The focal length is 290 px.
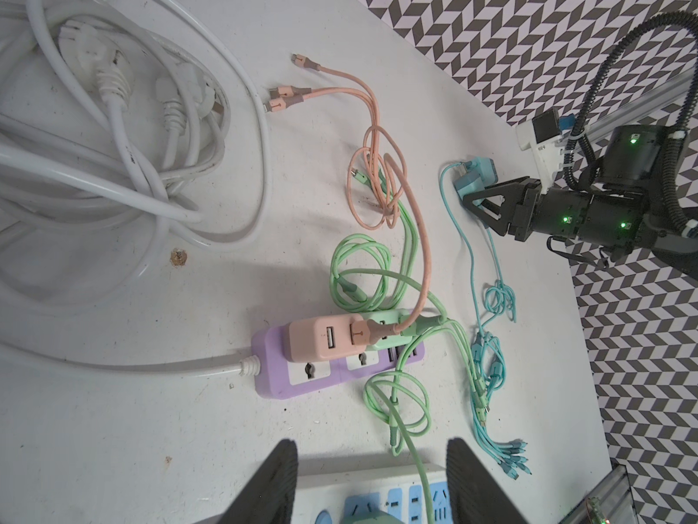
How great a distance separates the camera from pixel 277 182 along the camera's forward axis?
0.929 feet

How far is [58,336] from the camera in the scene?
172 millimetres

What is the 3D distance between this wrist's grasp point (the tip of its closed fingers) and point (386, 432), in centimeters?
21.0

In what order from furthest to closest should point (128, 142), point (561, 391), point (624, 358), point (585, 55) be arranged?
point (624, 358) → point (585, 55) → point (561, 391) → point (128, 142)

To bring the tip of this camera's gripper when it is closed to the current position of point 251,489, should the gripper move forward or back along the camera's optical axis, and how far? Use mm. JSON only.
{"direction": "back", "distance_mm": 22}

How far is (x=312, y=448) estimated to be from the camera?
231 millimetres

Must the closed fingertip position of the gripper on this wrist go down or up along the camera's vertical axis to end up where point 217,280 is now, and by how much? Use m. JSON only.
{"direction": "up", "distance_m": 0.044}

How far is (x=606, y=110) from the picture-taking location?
66.3 centimetres

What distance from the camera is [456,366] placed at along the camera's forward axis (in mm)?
355

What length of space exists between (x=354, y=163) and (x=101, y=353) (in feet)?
0.915

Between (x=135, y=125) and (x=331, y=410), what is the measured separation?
0.825ft

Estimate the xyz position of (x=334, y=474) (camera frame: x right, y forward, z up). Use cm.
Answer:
(-1.2, 21.9, -15.7)

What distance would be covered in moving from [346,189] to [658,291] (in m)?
0.730

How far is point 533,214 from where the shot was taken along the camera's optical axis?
0.374 metres

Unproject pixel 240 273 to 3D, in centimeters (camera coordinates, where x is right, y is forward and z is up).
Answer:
(-8.5, 23.9, -1.1)

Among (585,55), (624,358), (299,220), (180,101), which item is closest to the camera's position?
(180,101)

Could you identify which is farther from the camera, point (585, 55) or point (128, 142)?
point (585, 55)

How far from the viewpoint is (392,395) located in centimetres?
27.9

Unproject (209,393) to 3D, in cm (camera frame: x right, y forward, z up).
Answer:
(-9.6, 20.3, -8.7)

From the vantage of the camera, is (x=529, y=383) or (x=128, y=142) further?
(x=529, y=383)

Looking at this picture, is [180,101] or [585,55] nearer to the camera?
[180,101]

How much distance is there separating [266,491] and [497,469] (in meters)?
0.407

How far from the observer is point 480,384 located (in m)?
0.354

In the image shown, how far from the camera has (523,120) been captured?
67.5 centimetres

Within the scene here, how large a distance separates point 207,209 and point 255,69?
15.4 cm

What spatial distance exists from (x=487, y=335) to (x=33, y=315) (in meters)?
0.439

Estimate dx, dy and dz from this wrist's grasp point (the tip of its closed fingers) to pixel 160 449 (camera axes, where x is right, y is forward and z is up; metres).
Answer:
(-0.122, 0.091, -0.051)
